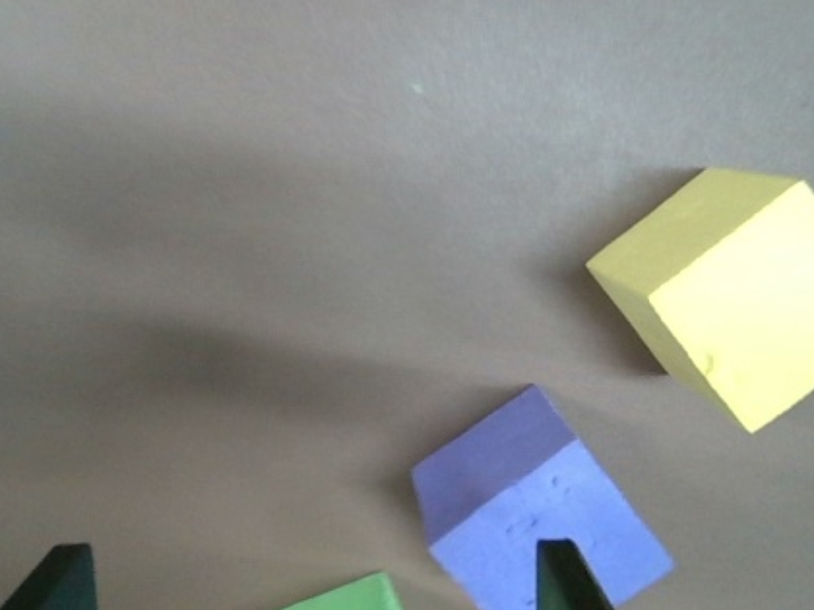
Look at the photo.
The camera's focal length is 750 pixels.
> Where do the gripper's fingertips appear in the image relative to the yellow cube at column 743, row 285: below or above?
below
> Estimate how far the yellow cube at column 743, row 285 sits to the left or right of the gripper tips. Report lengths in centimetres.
right: 12.7 cm
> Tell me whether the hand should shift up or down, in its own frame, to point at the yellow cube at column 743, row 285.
up
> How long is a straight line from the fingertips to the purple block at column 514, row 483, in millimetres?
97 mm
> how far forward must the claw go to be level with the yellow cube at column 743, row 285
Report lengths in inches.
2.8 in
